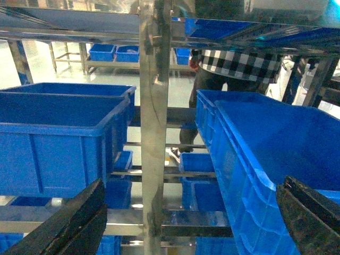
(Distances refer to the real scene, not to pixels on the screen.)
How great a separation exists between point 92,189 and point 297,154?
773mm

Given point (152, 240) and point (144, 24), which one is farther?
point (152, 240)

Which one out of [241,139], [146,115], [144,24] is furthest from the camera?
[241,139]

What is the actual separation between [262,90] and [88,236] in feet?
4.222

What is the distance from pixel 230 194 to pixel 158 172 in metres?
0.182

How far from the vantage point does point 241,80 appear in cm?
119.3

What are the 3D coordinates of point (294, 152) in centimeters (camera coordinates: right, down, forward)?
(40.6, 6.6, 72.4)

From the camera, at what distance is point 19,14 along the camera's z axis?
32.7 cm

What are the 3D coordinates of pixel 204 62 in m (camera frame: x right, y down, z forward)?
(0.166, -0.392, 1.185)

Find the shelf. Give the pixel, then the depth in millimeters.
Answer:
(155,132), 320 millimeters

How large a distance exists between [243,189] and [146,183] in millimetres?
166

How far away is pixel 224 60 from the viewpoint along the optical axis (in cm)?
109.7

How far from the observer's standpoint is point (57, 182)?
46.3 cm

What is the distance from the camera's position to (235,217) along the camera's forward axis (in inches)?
15.67

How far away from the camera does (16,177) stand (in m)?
0.454

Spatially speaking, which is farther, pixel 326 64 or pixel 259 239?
pixel 326 64

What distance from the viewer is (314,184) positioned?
1.897ft

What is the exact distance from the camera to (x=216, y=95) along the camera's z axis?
1.073 meters
